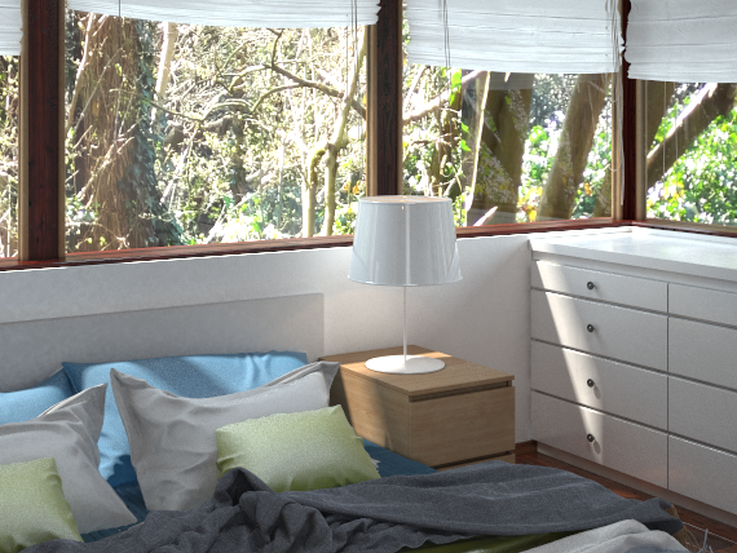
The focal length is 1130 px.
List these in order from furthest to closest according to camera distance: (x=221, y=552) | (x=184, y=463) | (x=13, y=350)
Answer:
(x=13, y=350)
(x=184, y=463)
(x=221, y=552)

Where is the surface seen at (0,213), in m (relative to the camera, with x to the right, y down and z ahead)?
(-1.20, -0.21, 3.68)

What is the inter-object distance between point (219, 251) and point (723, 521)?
1.97 m

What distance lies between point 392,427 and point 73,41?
1667 millimetres

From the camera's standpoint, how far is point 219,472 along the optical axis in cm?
326

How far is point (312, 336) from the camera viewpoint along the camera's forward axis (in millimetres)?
4162

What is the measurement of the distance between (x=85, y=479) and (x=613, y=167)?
9.59 feet

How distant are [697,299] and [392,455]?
1.19 metres

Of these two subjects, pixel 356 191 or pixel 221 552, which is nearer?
pixel 221 552

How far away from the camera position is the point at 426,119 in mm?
4532

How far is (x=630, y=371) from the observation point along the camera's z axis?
4.28 meters

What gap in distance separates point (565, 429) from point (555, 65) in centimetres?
152

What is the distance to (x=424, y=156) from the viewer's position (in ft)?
14.9

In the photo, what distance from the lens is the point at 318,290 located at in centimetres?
420

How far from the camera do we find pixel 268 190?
4.19 meters

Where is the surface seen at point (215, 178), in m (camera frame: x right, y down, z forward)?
(-0.55, -0.35, 4.07)

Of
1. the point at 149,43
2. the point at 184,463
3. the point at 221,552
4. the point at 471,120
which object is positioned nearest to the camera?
the point at 221,552

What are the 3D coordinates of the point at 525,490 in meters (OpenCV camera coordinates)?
(0.41, 0.54, 3.02)

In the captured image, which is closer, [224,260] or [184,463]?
[184,463]

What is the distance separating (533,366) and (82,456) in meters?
2.16

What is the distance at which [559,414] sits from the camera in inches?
183

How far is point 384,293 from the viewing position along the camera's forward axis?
4354 millimetres

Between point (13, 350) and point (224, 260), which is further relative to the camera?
point (224, 260)
